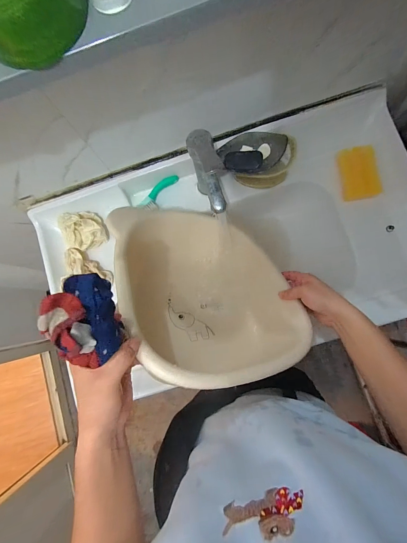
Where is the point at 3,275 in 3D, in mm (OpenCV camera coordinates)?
(-709, 15, 931)

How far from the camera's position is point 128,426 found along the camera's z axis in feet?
4.242

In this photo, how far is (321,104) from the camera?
0.540 metres

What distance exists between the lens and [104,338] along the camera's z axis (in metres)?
0.268

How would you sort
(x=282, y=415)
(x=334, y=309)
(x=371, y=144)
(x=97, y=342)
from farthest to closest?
(x=371, y=144), (x=334, y=309), (x=282, y=415), (x=97, y=342)

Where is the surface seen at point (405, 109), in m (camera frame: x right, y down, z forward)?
(0.448, -0.359, 0.582)

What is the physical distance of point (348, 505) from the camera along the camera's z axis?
0.669 feet

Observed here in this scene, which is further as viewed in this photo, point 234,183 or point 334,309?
point 234,183

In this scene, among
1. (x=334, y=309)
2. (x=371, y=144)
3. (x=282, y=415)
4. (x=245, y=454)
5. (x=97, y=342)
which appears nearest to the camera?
(x=97, y=342)

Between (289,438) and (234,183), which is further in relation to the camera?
(234,183)

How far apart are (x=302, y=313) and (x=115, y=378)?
32.4 centimetres

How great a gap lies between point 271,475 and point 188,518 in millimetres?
88

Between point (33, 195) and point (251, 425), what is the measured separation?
0.602 m

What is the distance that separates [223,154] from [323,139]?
0.684 ft

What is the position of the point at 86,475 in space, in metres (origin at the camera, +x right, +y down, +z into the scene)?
(-0.126, 0.219, 0.281)

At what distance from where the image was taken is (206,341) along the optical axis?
48.8 cm

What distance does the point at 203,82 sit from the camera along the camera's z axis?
43.1cm

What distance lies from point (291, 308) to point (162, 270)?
0.265 meters

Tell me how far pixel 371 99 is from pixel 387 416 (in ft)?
1.880

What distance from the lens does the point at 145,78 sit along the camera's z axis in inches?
15.51

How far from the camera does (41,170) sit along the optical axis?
19.74 inches

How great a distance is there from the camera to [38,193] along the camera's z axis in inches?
21.96

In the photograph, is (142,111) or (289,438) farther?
(142,111)
